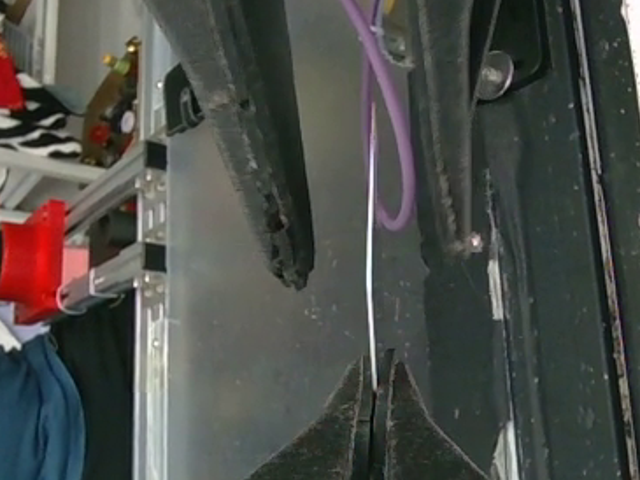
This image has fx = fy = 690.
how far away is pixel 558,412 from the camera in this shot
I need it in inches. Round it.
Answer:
Approx. 14 in
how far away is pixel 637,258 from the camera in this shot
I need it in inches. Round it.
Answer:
Approx. 13 in
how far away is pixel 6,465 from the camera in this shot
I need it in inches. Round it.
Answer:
Approx. 37 in
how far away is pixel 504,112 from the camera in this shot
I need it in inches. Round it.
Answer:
Approx. 16 in
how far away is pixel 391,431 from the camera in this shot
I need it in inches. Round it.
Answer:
Approx. 4 in
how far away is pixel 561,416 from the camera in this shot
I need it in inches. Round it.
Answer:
Approx. 14 in
